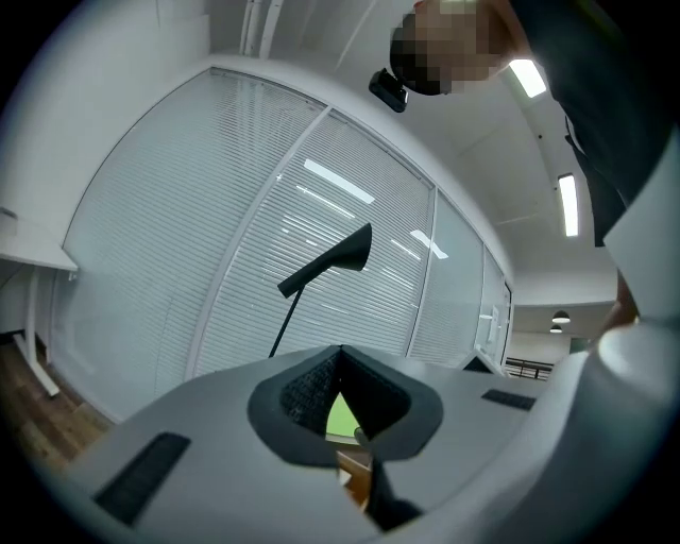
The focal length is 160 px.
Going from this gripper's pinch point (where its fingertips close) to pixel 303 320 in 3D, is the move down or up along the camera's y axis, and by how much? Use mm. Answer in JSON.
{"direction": "down", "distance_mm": 158}

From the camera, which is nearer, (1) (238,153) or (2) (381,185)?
(1) (238,153)

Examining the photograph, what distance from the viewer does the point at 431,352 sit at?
0.995 meters

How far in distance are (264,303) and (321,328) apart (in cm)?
27.4

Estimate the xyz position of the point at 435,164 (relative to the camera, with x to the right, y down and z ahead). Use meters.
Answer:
(0.930, -1.055, 1.265)

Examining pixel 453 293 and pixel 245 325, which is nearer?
pixel 245 325

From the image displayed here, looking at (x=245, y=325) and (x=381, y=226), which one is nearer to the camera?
(x=245, y=325)

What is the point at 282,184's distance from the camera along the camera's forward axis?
2.220ft

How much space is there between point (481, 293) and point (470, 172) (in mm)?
1694

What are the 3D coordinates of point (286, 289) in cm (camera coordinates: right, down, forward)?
(-13.8, 4.6, 39.8)

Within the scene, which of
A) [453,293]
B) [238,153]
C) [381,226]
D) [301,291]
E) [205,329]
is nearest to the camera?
[301,291]

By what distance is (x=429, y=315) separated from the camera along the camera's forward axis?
1.000 m

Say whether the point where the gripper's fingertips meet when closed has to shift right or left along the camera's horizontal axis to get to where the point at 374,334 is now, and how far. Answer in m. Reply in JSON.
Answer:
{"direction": "right", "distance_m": 0.176}

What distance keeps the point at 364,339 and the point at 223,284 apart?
702 millimetres

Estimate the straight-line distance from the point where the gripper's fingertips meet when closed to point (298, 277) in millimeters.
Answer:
326

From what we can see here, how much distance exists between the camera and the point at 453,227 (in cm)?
124.7

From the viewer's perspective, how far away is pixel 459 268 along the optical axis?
122.8cm

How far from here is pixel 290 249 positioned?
678mm

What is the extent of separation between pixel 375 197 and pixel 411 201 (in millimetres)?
337

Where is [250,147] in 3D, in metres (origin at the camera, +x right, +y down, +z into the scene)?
(-0.438, -0.608, 0.606)

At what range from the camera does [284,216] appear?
675mm

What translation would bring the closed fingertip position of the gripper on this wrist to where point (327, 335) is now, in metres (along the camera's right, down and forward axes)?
(-0.065, 0.240, 0.597)

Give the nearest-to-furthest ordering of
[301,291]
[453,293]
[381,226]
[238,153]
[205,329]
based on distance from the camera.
1. [301,291]
2. [205,329]
3. [238,153]
4. [381,226]
5. [453,293]

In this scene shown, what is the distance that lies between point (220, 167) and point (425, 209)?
51.95 inches

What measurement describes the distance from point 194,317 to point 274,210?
55.2cm

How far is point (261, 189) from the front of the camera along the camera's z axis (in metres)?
0.624

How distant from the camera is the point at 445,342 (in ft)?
3.519
